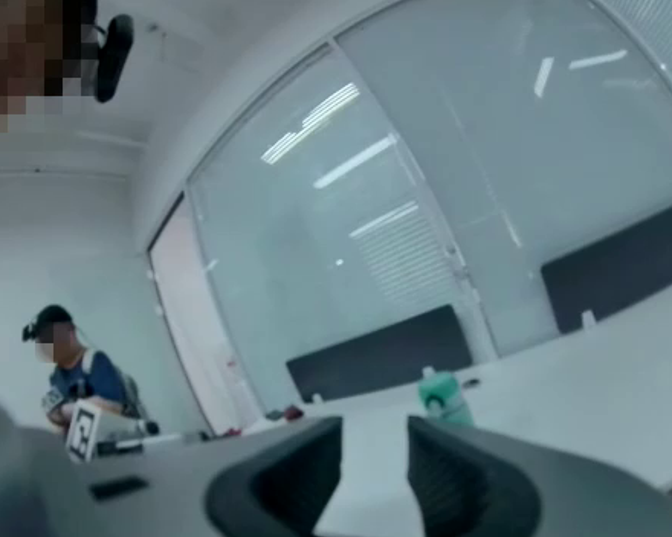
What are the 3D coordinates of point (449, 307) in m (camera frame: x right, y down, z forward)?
(0.373, 0.121, 0.686)

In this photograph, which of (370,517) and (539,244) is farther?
(539,244)

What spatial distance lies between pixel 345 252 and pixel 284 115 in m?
0.795

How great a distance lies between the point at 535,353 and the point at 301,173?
1157 mm

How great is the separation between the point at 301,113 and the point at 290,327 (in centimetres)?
102.7

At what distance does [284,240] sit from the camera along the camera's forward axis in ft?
3.530

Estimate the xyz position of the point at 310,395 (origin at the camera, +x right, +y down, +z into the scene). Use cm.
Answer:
(-13.1, 59.1, 97.2)

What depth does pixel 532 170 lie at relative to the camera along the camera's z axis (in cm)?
58.6

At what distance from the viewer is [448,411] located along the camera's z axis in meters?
0.227

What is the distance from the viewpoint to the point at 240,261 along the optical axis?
48.57 inches

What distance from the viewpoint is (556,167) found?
542mm

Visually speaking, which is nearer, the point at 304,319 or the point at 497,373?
the point at 497,373

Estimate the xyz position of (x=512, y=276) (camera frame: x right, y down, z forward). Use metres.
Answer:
(0.574, 0.010, 0.624)

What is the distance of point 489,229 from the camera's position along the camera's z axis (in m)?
0.664

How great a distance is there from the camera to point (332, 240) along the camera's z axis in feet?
3.128

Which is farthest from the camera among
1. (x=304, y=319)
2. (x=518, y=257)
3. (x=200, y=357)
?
(x=200, y=357)

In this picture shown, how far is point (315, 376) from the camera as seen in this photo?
3.126 ft

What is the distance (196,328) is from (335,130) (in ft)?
7.032

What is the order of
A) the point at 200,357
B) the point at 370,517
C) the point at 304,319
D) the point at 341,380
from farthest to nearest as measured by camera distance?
the point at 200,357 → the point at 304,319 → the point at 341,380 → the point at 370,517

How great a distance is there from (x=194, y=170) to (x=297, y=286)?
118.4 cm

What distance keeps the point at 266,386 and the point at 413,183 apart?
123.8 centimetres

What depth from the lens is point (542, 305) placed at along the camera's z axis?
1.863 feet

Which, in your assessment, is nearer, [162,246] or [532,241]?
[532,241]
